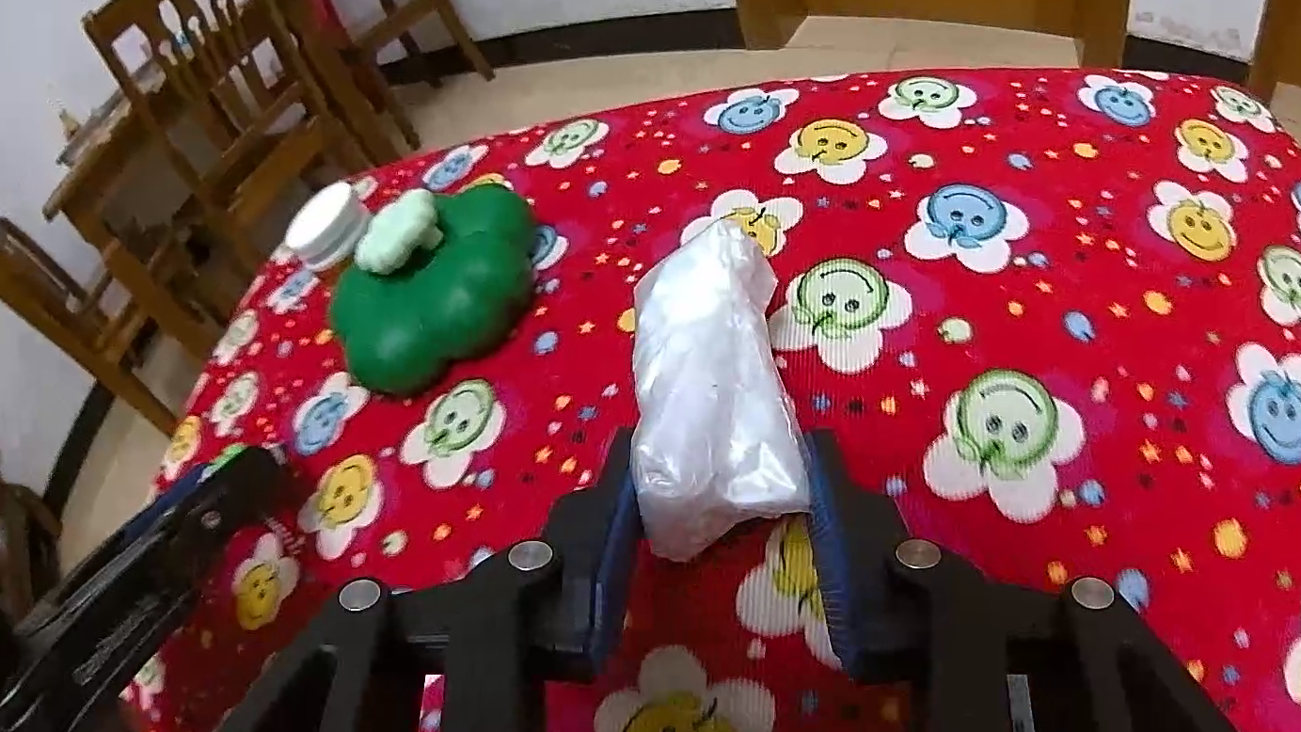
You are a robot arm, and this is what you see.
Is the plastic bag seen at (711, 393) narrow enough to be grasped by fingers that can open only to 70mm? Return a boolean.
Answer: True
The green clover-shaped box seen at (435, 298) is fixed in place; which horizontal direction should the plastic bag seen at (711, 393) be shifted to reach it?
Answer: Left
Is the plastic bag seen at (711, 393) closer to the camera or farther from it than the green clover-shaped box seen at (435, 298)?
Answer: Closer
